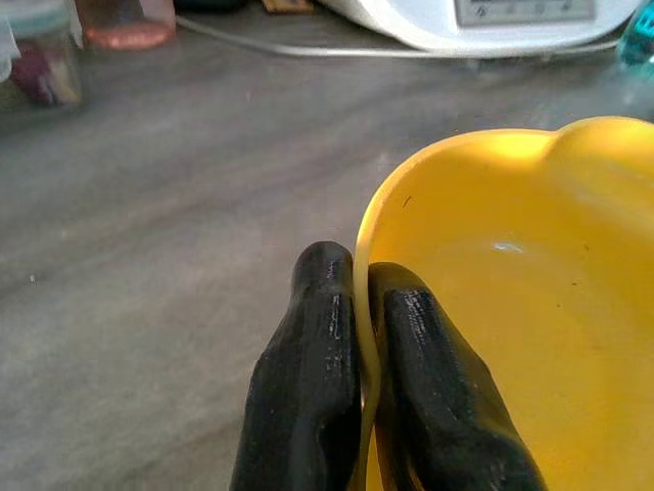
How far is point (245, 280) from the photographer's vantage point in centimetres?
17.0

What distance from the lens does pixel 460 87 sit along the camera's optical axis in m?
0.300

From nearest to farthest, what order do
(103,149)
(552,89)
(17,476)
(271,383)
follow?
1. (271,383)
2. (17,476)
3. (103,149)
4. (552,89)

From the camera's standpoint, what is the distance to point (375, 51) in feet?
1.082

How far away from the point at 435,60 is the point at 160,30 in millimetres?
228

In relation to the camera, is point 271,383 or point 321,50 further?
point 321,50

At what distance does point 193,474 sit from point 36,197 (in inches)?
6.30

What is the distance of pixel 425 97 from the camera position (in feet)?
0.941

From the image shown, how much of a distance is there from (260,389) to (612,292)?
130 millimetres

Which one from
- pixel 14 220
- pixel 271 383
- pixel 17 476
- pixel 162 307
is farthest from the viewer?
pixel 14 220

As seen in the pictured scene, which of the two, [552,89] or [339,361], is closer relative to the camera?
[339,361]

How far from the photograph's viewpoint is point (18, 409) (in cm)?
13.2

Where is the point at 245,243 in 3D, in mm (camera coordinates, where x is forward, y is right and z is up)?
(185, -37, 0)

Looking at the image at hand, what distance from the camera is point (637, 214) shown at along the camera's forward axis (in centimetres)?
13.3

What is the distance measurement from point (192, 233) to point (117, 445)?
0.091 meters

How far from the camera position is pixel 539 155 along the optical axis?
12.8 cm

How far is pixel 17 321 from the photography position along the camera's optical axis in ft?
0.504

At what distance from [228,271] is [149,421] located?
64 mm

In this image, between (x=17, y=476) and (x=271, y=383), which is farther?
(x=17, y=476)

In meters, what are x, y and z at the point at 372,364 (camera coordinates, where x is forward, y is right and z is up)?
(0.074, 0.008, -0.022)

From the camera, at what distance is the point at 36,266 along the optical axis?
172 millimetres

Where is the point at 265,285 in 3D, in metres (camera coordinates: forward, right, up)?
(0.168, -0.026, -0.017)

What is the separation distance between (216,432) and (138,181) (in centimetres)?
13.9
